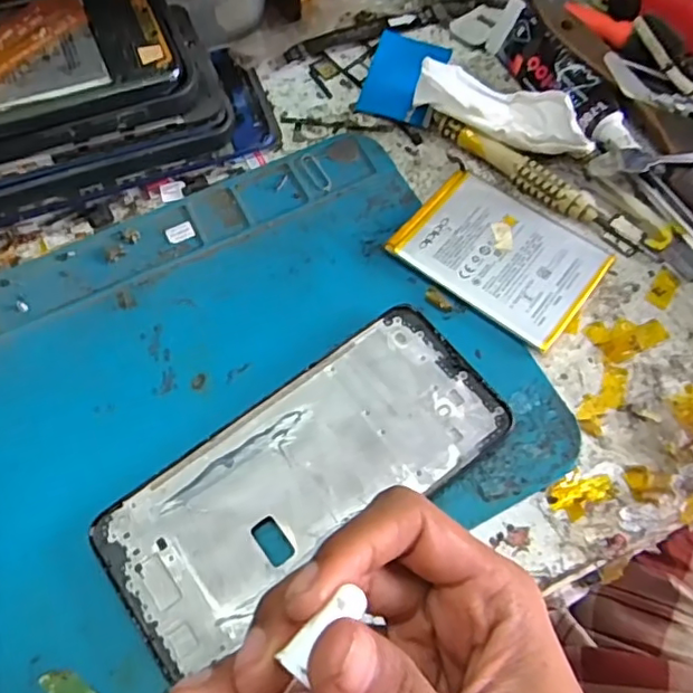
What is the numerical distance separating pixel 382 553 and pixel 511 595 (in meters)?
0.040

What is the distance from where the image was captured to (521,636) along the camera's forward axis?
167mm

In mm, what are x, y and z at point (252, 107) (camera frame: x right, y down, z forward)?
(-50, -127, 339)

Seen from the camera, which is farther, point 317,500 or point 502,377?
point 502,377

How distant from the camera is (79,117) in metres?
0.262

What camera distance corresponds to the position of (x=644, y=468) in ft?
0.834

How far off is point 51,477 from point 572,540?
0.208m

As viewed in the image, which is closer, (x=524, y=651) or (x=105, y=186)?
(x=524, y=651)

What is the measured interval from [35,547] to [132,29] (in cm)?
21.9

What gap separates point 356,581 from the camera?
0.149 metres

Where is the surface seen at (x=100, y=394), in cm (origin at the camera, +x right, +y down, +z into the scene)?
(-10.6, 2.0, 27.4)

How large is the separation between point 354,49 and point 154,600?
0.977ft

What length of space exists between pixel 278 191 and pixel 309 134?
0.041m

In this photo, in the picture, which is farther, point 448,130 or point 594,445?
point 448,130

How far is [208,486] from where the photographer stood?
0.824 feet

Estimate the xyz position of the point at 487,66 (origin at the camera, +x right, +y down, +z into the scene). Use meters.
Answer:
(0.078, -0.155, 0.353)

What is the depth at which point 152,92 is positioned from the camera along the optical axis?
269mm

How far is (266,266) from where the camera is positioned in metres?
0.299

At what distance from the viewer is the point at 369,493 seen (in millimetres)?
246

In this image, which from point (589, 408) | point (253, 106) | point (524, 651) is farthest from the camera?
point (253, 106)

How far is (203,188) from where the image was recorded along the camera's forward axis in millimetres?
318

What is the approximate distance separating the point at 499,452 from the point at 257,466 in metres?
0.097

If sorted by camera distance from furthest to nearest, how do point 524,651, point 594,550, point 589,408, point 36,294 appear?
point 36,294 → point 589,408 → point 594,550 → point 524,651
